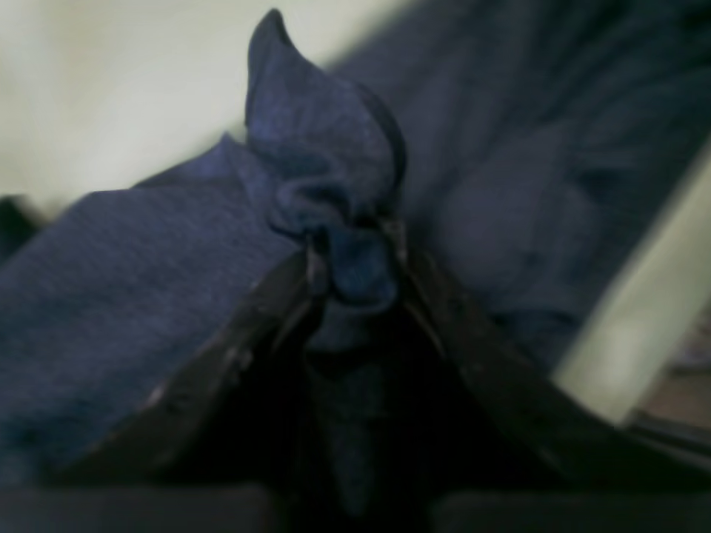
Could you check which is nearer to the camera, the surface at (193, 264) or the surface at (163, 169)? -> the surface at (193, 264)
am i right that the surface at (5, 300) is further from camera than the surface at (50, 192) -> no
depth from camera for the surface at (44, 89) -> 19 centimeters
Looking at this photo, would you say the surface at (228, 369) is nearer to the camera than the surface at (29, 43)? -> yes
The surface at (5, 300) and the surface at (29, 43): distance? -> 14 centimeters
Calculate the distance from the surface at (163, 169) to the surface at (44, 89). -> 7 centimeters
